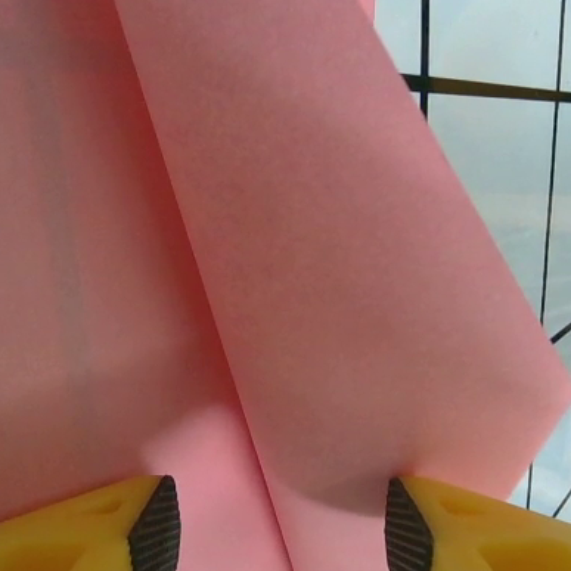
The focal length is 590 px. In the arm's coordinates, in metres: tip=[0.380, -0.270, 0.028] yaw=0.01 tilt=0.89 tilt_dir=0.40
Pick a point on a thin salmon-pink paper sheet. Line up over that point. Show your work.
Thin salmon-pink paper sheet: pixel (291, 323)
Where the gripper would land: (205, 467)
Error right in the picture ≈ 0.000 m
Error up in the picture ≈ 0.030 m
Picture right, in the arm's axes = (cos(yaw), sin(yaw)) = (cos(0.01), sin(0.01)) = (1.000, 0.010)
Picture up, in the arm's axes = (-sin(yaw), cos(yaw)) = (-0.010, 1.000)
Move = error right × picture right + error up × picture up = 0.000 × (1.000, 0.010) + 0.030 × (-0.010, 1.000) = (0.000, 0.030) m
Goal = tip + move = (0.380, -0.270) + (0.000, 0.030) = (0.380, -0.240) m
Length of the move = √(0.000² + 0.030²) = 0.030 m
Lined up before moving (within 0.02 m)? 0.030 ≥ 0.02, so no
